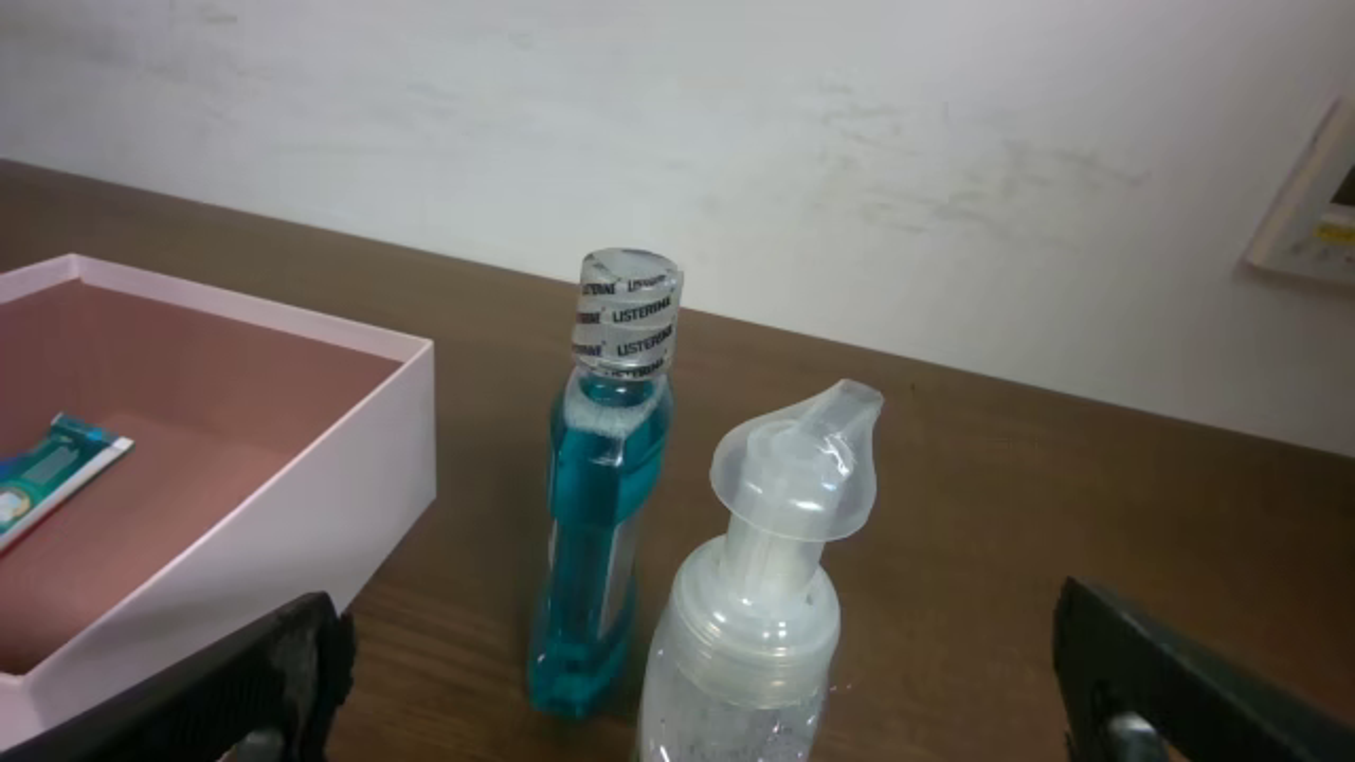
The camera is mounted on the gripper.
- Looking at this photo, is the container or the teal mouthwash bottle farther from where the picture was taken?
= container
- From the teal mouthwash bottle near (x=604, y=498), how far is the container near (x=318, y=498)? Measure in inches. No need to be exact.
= 5
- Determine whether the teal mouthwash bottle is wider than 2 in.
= no
